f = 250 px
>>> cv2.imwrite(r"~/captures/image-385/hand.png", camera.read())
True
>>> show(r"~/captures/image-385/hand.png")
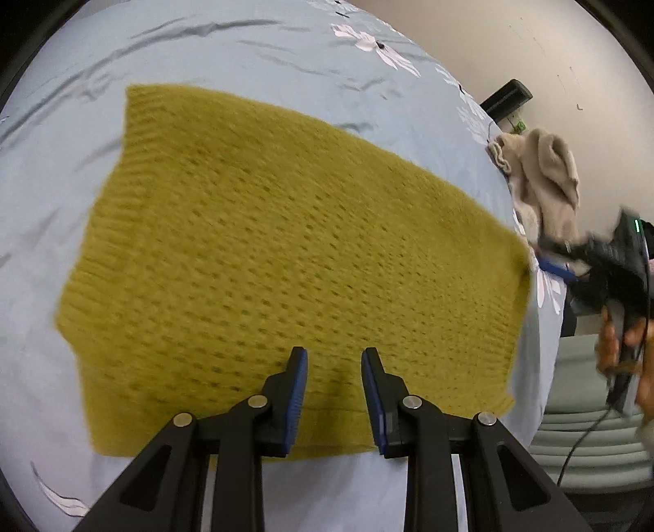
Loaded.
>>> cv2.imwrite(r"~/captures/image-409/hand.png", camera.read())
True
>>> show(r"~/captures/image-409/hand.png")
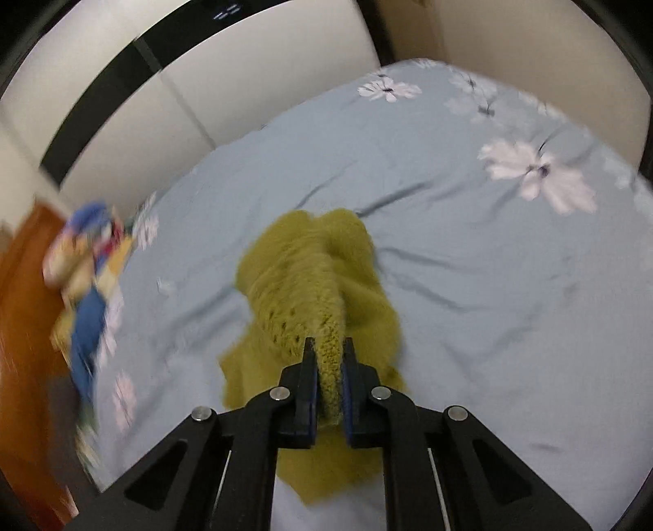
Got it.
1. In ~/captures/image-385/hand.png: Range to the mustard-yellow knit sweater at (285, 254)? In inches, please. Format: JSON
{"answer_in": 5.2}
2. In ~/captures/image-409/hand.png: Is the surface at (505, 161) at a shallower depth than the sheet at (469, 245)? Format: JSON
{"answer": false}
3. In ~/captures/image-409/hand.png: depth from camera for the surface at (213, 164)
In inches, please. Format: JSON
{"answer_in": 30.8}
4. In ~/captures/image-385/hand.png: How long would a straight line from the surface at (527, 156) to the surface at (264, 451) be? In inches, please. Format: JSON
{"answer_in": 25.0}
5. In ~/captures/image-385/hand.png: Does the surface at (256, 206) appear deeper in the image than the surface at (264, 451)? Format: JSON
{"answer": true}
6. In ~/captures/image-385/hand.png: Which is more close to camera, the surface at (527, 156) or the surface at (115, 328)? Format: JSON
{"answer": "surface at (115, 328)"}
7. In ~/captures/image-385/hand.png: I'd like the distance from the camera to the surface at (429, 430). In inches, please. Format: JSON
{"answer_in": 2.4}
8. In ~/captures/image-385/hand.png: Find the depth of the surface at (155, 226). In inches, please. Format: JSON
{"answer_in": 4.0}
